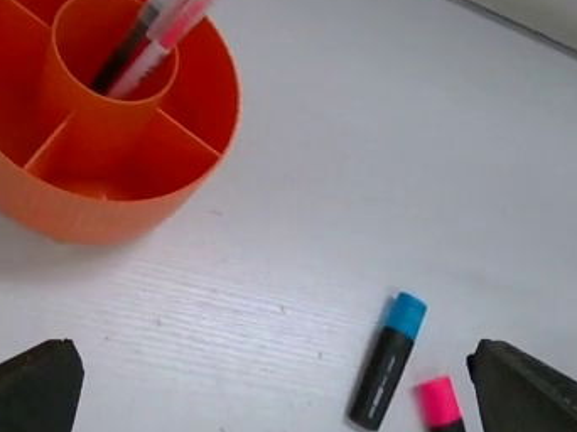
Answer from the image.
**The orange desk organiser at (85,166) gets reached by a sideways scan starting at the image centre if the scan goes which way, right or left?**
Left.

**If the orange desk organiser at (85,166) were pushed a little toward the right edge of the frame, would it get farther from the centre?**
No.

